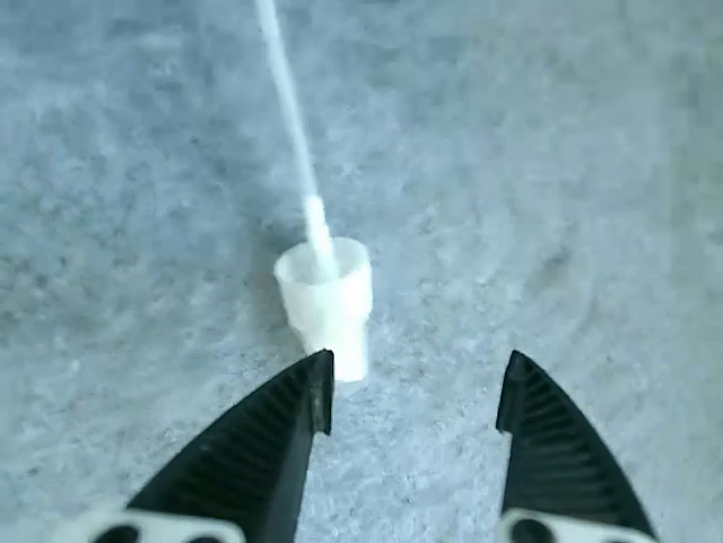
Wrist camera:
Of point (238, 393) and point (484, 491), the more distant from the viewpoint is point (484, 491).
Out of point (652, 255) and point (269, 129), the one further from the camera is point (652, 255).
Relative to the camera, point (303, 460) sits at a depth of one hundred four millimetres.
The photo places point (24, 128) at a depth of ninety-eight millimetres.
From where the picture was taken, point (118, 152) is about one hundred seven millimetres away.
